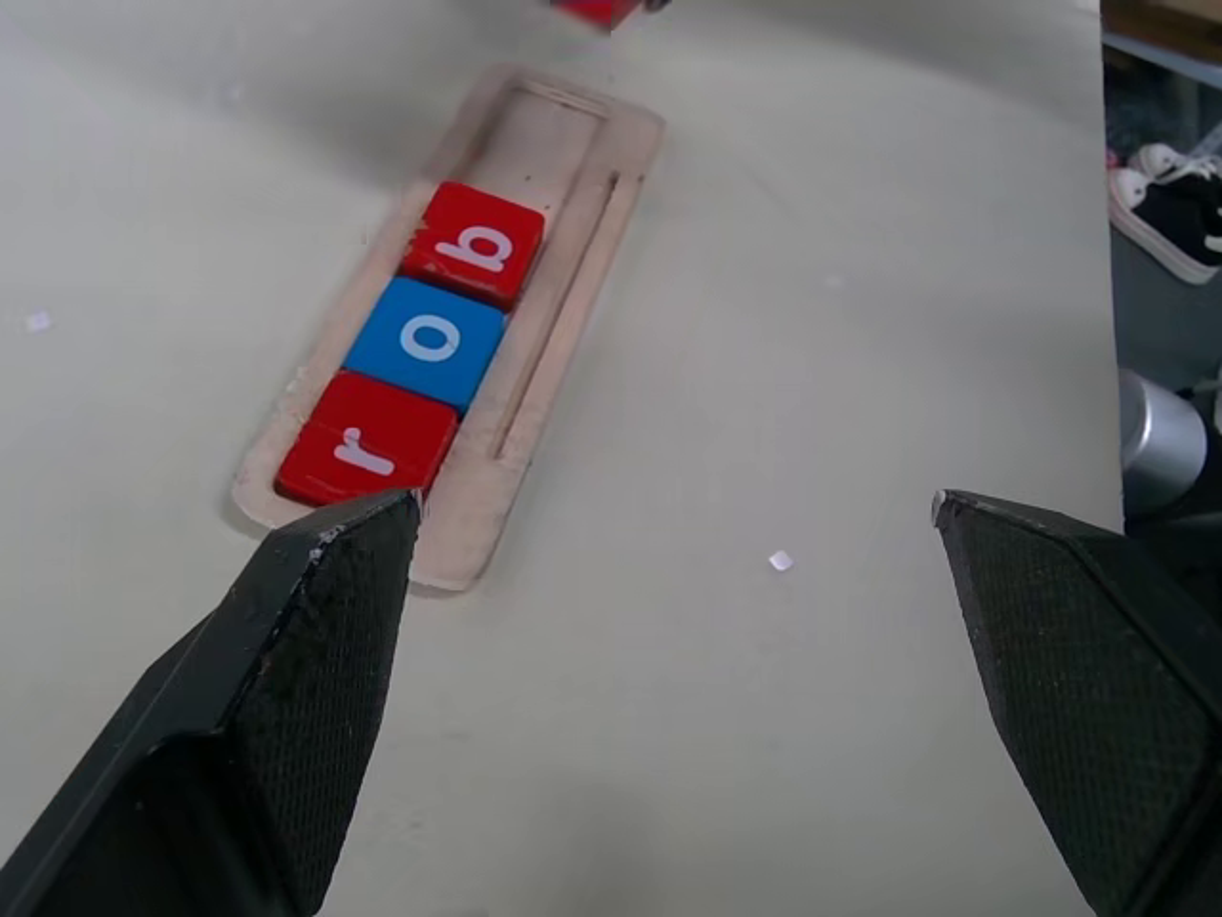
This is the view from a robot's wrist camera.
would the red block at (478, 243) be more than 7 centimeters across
Nope.
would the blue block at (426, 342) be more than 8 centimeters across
Nope.
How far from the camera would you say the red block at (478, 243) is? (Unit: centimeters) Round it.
20
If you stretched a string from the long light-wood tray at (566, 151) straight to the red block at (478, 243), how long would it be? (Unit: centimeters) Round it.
5
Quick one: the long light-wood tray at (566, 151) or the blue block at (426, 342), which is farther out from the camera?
long light-wood tray
